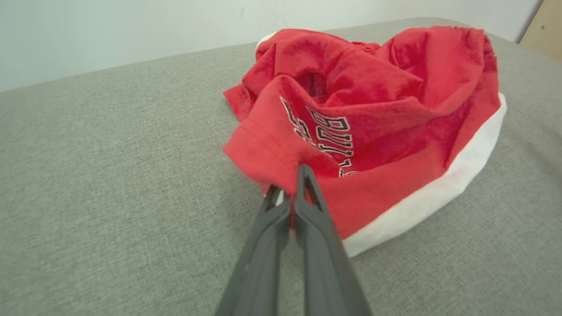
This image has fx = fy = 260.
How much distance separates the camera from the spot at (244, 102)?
21.2 cm.
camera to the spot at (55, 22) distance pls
36.6 cm.
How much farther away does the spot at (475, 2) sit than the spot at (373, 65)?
60.4 cm.
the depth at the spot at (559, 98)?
27.2 cm.
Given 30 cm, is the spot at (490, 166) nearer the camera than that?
Yes.
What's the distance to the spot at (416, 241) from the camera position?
15.2 cm.
